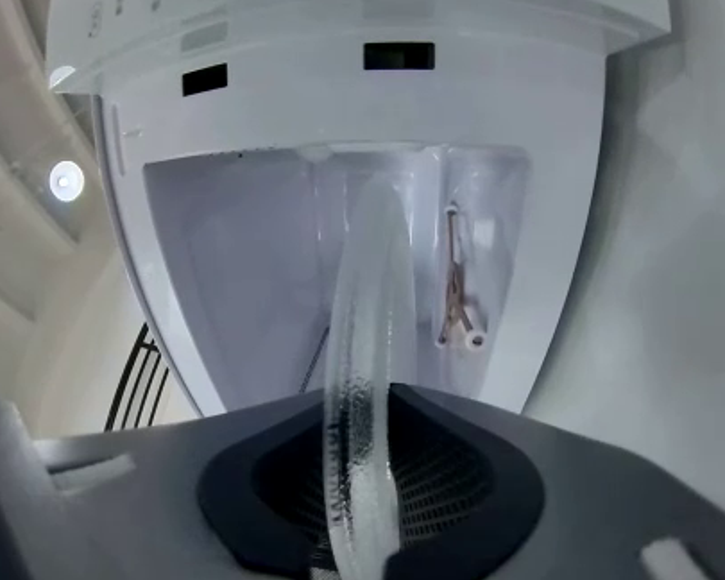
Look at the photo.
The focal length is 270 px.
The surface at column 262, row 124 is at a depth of 0.09 m.
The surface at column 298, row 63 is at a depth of 0.08 m.
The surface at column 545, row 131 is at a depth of 0.08 m.
